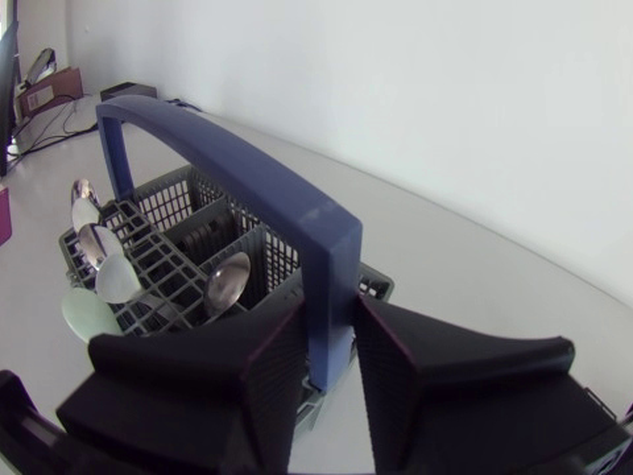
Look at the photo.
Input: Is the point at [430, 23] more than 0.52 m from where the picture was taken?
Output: No
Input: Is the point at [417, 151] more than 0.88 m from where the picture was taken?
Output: No
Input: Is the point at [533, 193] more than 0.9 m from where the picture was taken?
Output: No
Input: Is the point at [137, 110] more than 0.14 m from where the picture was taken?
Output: No
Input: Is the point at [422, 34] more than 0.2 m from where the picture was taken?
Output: Yes
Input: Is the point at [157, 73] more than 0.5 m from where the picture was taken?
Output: Yes
